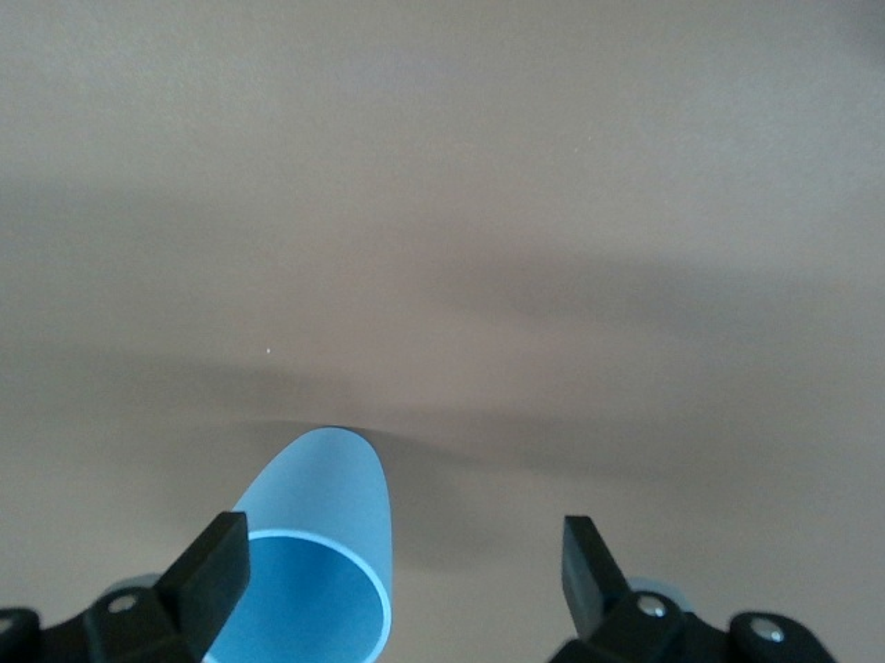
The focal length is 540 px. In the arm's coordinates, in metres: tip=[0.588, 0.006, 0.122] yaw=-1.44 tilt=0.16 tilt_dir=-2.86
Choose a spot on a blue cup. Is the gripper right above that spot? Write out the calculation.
Blue cup: pixel (314, 604)
Where the gripper would land: (417, 383)
Gap right in the picture: about -0.048 m
Gap up in the picture: about -0.083 m
Picture right, in the arm's axes = (cos(yaw), sin(yaw)) = (cos(-1.44), sin(-1.44)) = (0.130, -0.991)
Picture up, in the arm's axes = (-sin(yaw), cos(yaw)) = (0.991, 0.130)
Move = gap right * picture right + gap up * picture up = -0.048 * (0.130, -0.991) + (-0.083) * (0.991, 0.130) = (-0.088, 0.037) m
Target = tip + move = (0.588, 0.006) + (-0.088, 0.037) = (0.500, 0.043) m
Length of the move = sqrt((-0.088)^2 + 0.037^2) = 0.095 m
Lined up (within 0.02 m)? 0.095 >= 0.02, so no
